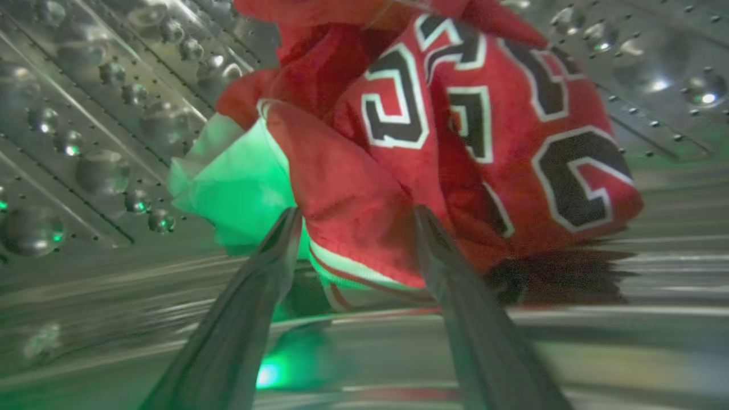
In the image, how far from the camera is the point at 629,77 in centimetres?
21.8

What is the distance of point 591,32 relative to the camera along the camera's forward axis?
8.88 inches

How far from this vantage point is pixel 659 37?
8.34 inches

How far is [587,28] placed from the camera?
226 mm

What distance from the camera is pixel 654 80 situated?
213 millimetres

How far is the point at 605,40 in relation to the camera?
0.224 m

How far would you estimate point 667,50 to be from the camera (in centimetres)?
20.9

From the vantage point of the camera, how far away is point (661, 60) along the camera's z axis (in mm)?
211
